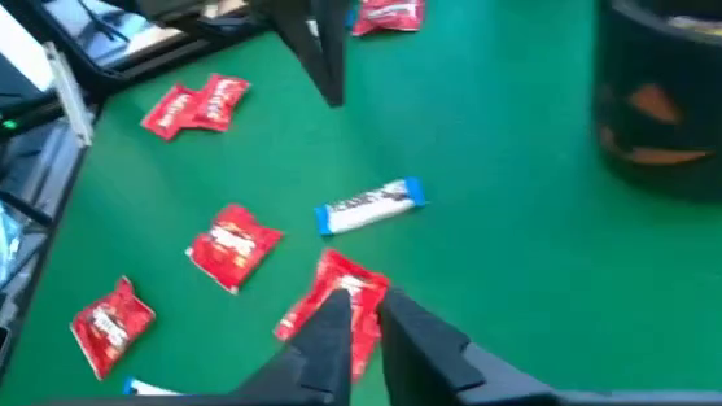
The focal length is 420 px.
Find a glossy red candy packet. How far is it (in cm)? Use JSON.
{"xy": [109, 323], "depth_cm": 39.4}
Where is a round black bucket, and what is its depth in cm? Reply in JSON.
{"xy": [665, 65], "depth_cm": 20.8}
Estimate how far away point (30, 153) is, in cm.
184.8
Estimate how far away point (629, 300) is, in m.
0.26
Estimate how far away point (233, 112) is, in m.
0.53
